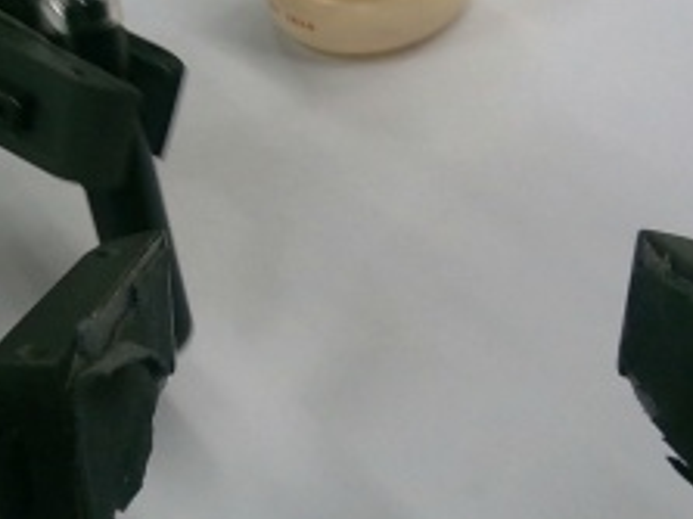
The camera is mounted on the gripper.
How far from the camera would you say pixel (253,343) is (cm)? 22.7 centimeters
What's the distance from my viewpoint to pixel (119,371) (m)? 0.080 meters
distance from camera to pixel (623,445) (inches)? 7.5 inches
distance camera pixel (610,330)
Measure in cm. 21.4 centimeters
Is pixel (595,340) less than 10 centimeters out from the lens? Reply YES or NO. NO
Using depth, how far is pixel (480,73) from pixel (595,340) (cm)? 14.3 centimeters
